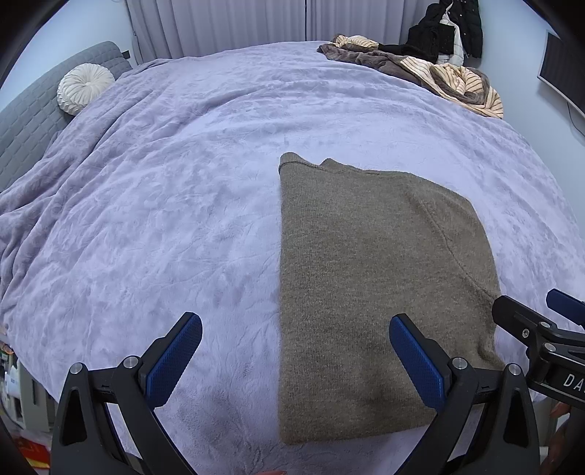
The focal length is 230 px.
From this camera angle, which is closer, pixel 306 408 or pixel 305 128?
pixel 306 408

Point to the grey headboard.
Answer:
[29,121]

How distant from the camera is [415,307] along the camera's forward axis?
15.6cm

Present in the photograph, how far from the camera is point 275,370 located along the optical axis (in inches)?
6.69

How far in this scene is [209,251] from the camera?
0.789 feet

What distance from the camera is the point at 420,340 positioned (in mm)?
76

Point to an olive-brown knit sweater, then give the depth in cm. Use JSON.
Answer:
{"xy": [369, 277], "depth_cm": 17.1}

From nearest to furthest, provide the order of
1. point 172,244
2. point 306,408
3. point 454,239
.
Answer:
point 306,408
point 454,239
point 172,244

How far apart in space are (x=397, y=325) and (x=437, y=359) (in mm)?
31

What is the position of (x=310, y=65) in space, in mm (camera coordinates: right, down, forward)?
(55, -645, 598)

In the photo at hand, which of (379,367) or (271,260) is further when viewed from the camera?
(271,260)

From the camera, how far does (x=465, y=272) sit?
166 mm

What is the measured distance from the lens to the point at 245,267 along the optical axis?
0.228 metres

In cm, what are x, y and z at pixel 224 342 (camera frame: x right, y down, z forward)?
(-6.3, 8.4, 18.4)

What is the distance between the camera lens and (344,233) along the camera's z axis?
0.623 ft

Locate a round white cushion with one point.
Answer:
(84, 87)

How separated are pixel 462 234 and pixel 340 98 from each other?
1.380 feet

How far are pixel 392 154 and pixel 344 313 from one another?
290 mm

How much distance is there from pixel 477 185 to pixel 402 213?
244 mm

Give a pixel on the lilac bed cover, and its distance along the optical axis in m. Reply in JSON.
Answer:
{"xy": [182, 182], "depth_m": 0.311}

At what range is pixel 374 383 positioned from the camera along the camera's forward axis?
0.133 m
